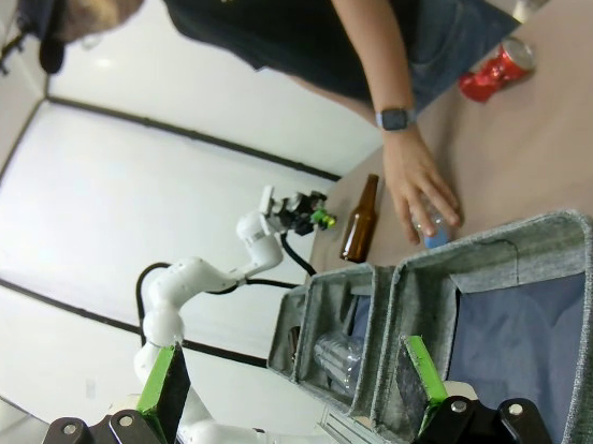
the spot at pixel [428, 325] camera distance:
46 centimetres.
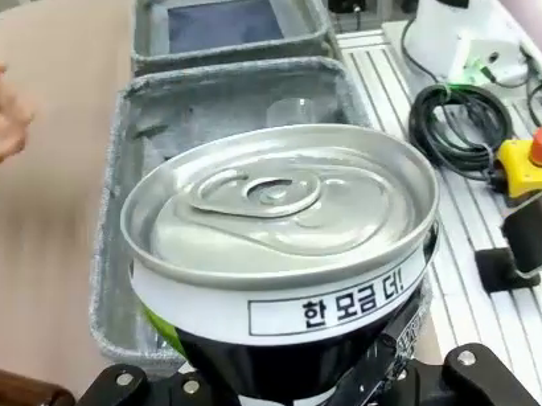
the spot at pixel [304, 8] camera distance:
59 centimetres.
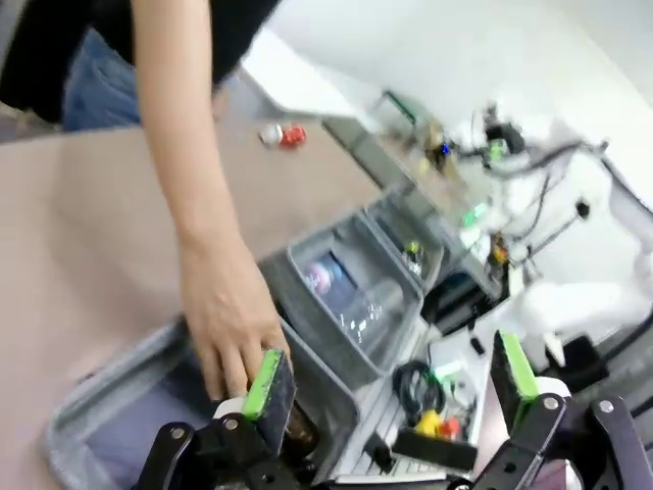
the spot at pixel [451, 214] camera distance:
203 centimetres.
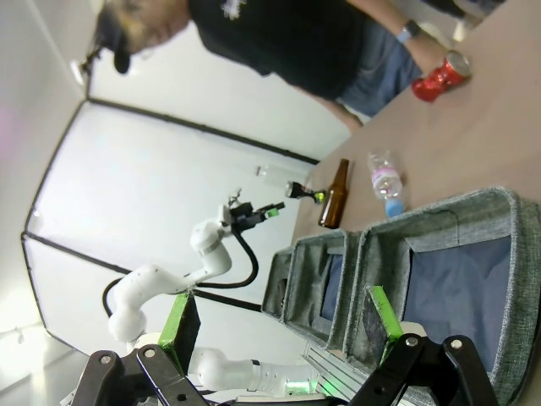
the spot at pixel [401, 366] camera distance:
8 centimetres.
